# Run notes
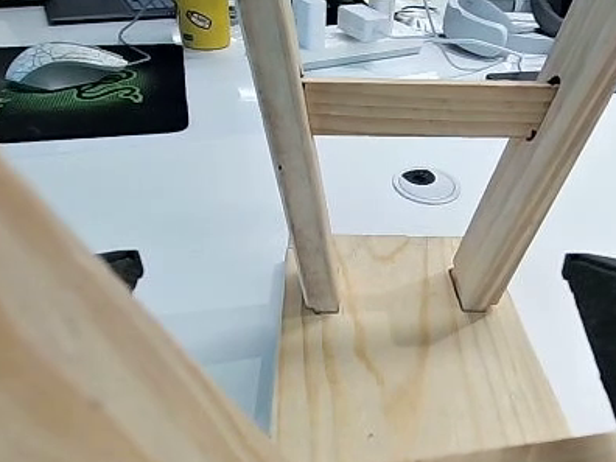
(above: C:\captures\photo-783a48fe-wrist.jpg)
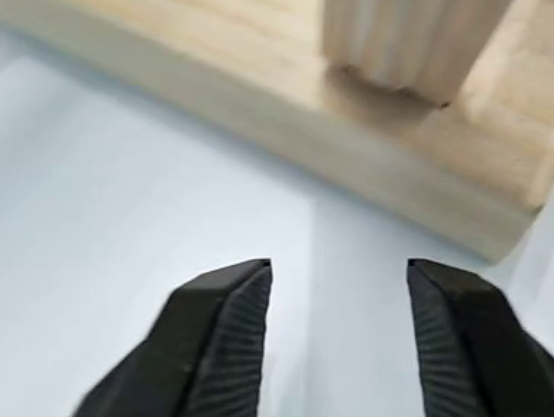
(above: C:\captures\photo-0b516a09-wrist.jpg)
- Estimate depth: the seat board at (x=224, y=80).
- 0.146 metres
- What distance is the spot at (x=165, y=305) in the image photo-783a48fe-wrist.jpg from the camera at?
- 0.295 metres
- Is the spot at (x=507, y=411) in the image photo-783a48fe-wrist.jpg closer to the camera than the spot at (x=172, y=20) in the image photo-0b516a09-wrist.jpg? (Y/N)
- N
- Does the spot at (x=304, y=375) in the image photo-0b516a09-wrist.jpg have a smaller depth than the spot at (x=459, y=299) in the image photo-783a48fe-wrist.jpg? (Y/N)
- Y
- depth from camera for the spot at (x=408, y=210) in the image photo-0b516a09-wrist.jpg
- 0.136 metres
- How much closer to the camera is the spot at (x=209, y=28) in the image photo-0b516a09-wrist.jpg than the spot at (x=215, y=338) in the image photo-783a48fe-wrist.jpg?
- 0.123 metres
